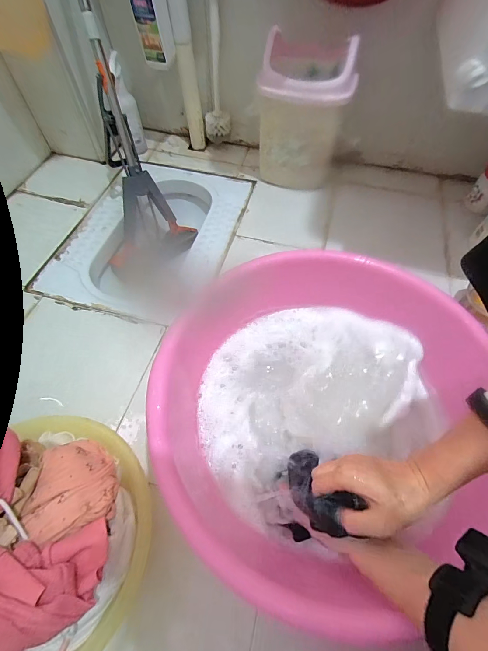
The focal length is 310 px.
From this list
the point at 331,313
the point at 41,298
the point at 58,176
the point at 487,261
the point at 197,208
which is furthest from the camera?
the point at 197,208

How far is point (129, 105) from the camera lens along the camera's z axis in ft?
2.913

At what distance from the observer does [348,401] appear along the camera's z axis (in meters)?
0.528

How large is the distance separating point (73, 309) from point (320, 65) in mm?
854

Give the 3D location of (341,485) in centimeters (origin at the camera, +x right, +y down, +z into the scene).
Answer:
(10.3, 16.9, 32.3)

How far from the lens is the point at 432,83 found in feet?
2.188

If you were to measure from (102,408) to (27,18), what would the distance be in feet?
2.750

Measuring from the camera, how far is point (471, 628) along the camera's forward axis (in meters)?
0.222

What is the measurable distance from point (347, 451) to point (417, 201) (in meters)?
0.801

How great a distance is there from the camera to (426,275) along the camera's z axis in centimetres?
77.7

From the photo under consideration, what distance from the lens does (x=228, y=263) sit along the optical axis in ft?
2.625

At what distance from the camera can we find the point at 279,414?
1.692 feet

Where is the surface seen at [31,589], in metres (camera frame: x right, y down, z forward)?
(-0.203, 0.252, 0.293)

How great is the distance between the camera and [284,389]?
53.3 cm

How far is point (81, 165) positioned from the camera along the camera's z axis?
91.0 cm

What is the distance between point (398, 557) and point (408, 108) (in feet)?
2.861

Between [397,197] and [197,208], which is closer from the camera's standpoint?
[397,197]

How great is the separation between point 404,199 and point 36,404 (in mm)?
1074

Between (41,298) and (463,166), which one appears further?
(463,166)

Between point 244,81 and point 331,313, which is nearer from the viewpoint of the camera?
point 331,313

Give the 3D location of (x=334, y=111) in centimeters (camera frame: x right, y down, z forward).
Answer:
(20.9, -49.4, 70.9)

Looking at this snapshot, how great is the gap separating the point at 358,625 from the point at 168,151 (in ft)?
3.806

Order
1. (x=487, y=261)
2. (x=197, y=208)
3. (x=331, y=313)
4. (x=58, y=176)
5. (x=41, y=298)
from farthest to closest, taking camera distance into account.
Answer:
(x=197, y=208) > (x=58, y=176) > (x=41, y=298) > (x=331, y=313) > (x=487, y=261)
